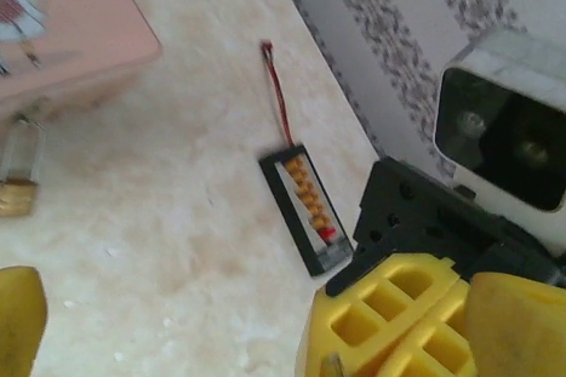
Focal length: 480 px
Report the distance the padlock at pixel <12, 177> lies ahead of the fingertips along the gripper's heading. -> 0.218 m.
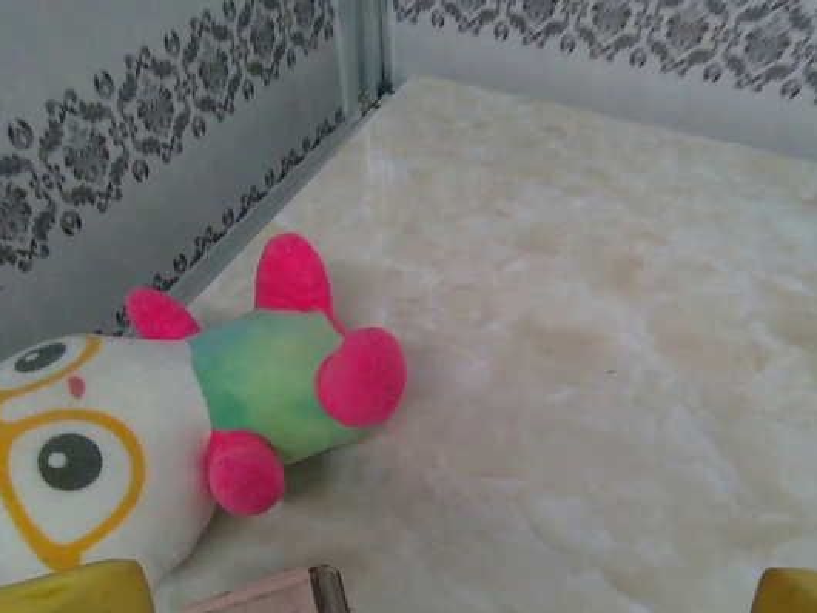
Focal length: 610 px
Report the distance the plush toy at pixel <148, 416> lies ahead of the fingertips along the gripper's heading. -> 0.131 m.
